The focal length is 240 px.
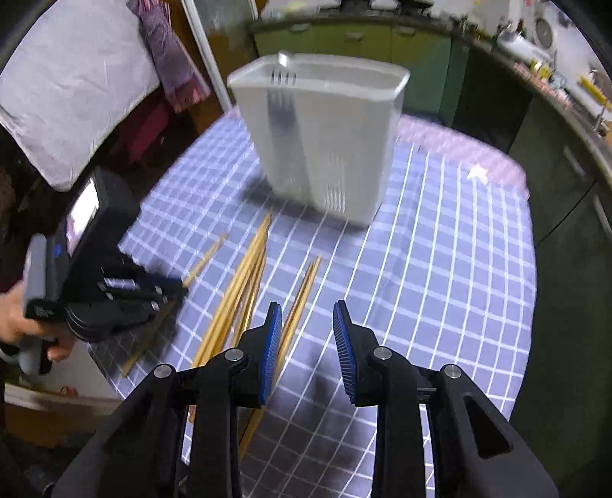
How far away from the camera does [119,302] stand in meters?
0.136

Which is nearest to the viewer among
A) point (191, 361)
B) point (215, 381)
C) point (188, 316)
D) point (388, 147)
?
point (215, 381)

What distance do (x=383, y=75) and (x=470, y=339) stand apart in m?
0.252

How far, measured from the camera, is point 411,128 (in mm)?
334

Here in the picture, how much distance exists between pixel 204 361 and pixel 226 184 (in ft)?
0.781

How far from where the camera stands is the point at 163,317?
23.6cm

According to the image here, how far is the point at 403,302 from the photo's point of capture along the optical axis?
212 millimetres

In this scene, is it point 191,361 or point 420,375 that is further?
point 191,361

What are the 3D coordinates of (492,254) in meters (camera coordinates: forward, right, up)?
(0.217, 0.223, -0.005)

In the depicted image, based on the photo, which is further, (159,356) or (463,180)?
(463,180)

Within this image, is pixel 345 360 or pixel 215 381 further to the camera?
pixel 345 360

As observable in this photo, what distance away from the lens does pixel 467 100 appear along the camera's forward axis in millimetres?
882

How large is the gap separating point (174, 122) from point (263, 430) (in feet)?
5.159

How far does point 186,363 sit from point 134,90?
1210mm

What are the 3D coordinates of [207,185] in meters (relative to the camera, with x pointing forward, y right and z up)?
(0.327, -0.149, 0.096)

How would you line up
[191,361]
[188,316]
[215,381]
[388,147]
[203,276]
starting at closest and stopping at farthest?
[215,381] → [388,147] → [191,361] → [188,316] → [203,276]

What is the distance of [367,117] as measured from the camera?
134 mm

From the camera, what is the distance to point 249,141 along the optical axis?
36.4 centimetres

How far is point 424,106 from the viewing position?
135.9cm

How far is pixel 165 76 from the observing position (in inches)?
31.19

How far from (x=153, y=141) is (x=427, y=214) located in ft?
4.673

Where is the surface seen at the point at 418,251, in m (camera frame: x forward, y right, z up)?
(0.233, 0.120, -0.003)

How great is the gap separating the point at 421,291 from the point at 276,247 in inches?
6.35
